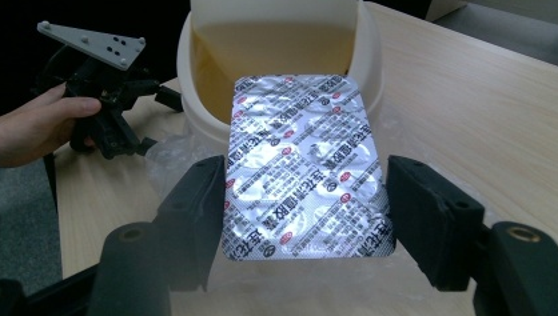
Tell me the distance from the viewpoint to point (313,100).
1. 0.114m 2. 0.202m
1
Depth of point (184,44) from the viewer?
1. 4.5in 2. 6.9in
2
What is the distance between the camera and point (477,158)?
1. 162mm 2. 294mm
2
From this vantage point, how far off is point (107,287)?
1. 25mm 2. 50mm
2
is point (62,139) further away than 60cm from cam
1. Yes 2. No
2
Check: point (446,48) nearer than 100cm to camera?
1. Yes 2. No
1
